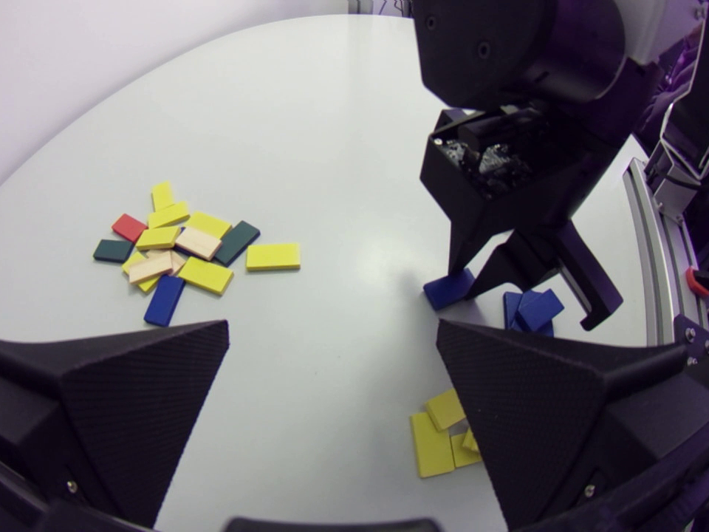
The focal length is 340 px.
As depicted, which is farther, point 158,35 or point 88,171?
point 158,35

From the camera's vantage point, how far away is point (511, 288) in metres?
0.256

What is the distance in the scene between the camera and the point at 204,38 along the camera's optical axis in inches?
24.16

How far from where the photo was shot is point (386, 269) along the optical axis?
0.261 meters

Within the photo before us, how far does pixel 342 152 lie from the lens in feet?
1.131

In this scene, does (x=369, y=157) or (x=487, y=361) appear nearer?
(x=487, y=361)

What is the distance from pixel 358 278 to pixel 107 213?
0.882ft

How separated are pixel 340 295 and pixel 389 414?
0.307 ft

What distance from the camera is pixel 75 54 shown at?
0.349 meters

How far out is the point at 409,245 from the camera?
276 mm

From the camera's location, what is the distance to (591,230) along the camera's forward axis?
0.303 meters

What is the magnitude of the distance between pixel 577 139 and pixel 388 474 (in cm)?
20.2

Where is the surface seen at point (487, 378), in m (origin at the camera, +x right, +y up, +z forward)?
(0.037, -0.032, 0.085)

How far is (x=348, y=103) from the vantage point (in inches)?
16.22

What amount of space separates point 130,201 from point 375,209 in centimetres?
25.4

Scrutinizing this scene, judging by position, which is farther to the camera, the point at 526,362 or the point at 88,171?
the point at 88,171

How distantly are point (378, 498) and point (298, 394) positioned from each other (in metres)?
0.084

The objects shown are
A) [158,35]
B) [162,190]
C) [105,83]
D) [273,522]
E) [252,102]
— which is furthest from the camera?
[158,35]

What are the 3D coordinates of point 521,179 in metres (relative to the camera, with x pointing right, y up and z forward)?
(0.068, 0.034, 0.121)

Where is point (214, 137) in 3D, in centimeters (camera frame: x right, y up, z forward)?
(-16.8, 15.4, 35.8)

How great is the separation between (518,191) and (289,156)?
10.75 inches

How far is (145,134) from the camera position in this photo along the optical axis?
0.365m

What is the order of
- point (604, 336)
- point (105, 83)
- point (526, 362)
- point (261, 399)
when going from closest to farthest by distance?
point (526, 362), point (261, 399), point (604, 336), point (105, 83)
